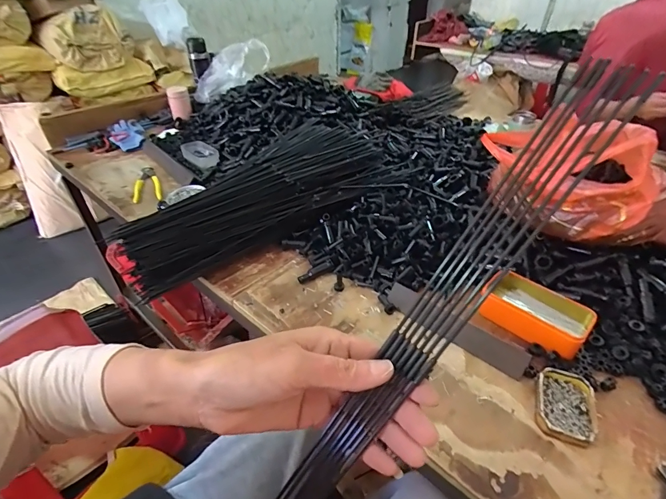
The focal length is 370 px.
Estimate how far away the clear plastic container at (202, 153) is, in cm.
102.0
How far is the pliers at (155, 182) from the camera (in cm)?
91.6
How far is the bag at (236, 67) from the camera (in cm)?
121.4
